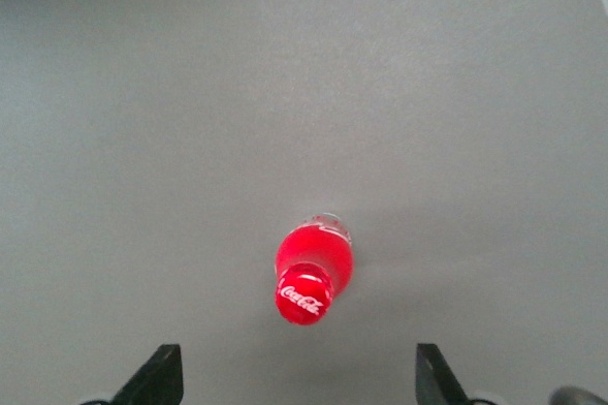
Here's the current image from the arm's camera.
Q1. Relative to the gripper's current aim, how far over and up or down is the red cap, in mm? Say it as you would aloud.
A1. right: three millimetres; up: thirteen millimetres

Q2. In a straight line, how far is the bottle from the fingertips, in mm? Say it as you would aloud.
A2. sixty-four millimetres

Q3. What's the approach-axis offset to the red cap from the fingertips, in mm? Say it as you would aloud.
A3. twenty-seven millimetres

